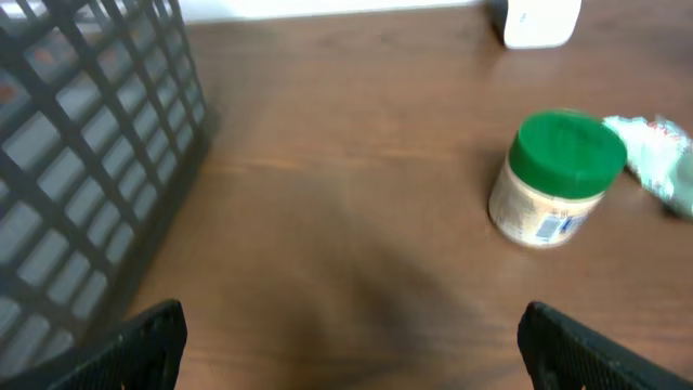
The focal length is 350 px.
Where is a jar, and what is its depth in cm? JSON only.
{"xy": [564, 164], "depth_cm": 21.4}
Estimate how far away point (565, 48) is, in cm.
45.8
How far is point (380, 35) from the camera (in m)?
0.505
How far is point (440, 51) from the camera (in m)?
0.468
